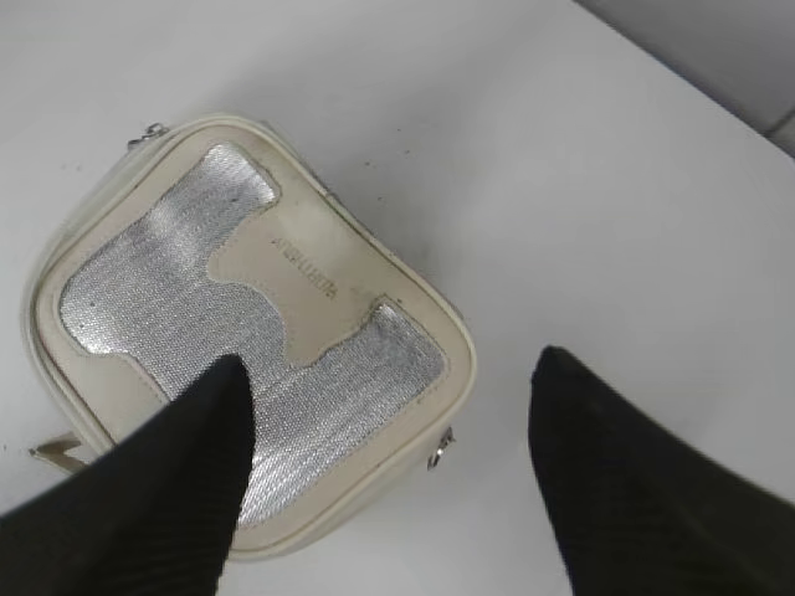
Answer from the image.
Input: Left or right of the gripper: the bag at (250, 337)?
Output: Left.
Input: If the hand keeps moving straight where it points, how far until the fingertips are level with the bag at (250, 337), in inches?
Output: Approx. 4.7 in.
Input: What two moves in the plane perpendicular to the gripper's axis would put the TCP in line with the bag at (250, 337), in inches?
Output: Left: 2.3 in, down: 2.1 in.
